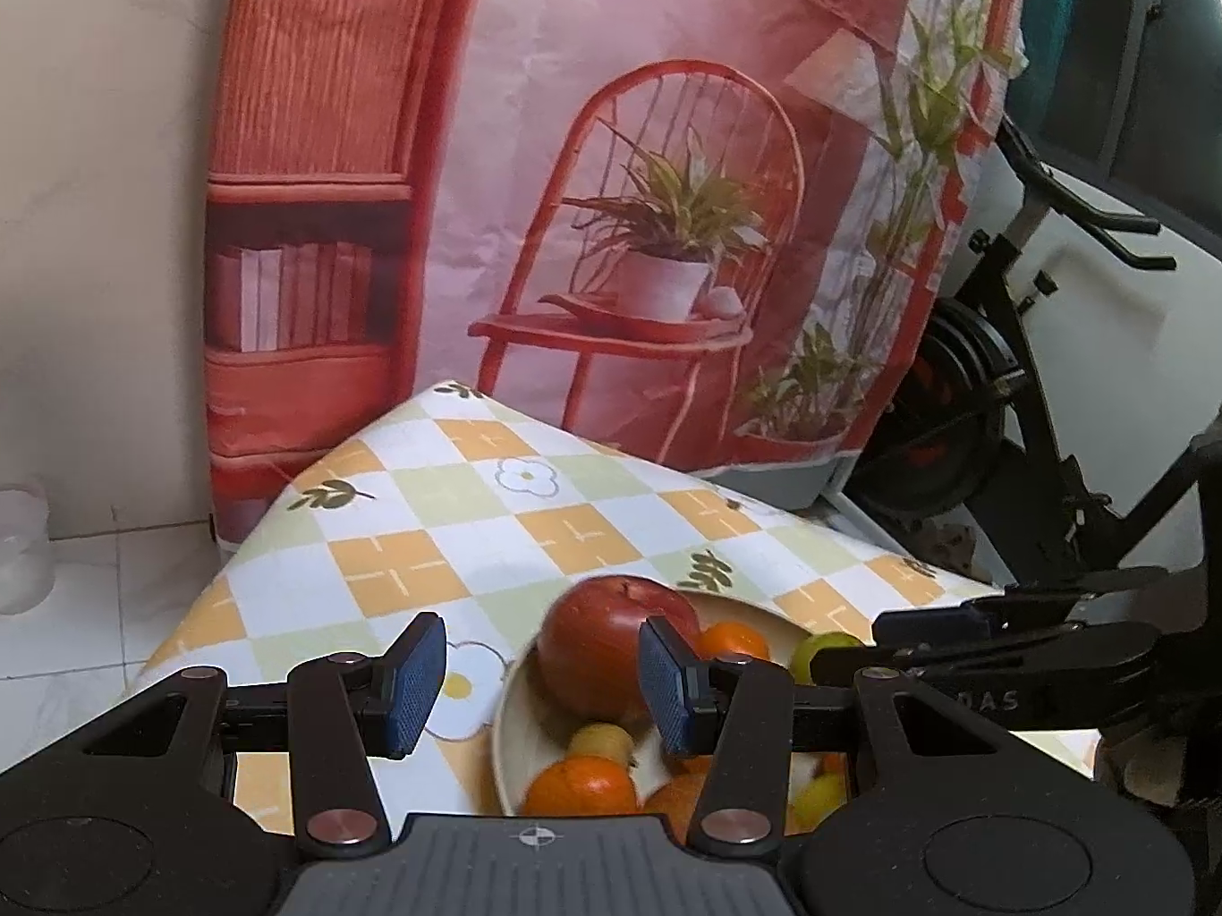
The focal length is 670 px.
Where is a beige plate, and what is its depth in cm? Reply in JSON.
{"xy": [534, 728], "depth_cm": 24.8}
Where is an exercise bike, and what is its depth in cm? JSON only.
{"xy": [937, 450], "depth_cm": 125.5}
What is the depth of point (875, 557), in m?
0.44
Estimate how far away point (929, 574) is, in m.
0.44
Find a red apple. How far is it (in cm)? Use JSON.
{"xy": [594, 623], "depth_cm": 24.1}
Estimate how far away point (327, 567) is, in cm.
31.6
